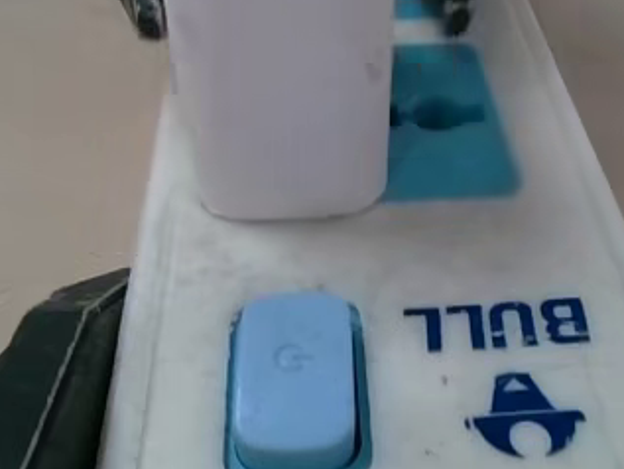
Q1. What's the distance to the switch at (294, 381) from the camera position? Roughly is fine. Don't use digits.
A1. Seven centimetres.

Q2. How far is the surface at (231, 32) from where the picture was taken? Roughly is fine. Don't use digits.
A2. Seven centimetres.

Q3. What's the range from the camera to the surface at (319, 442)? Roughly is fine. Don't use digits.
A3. Seven centimetres.

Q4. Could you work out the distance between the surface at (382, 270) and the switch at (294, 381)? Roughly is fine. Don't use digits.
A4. Two centimetres.

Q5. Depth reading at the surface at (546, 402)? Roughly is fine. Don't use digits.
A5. Seven centimetres.

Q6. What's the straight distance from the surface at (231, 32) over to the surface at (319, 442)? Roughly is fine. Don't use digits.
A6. Four centimetres.

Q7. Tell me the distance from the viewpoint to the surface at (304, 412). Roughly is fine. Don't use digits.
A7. Seven centimetres.

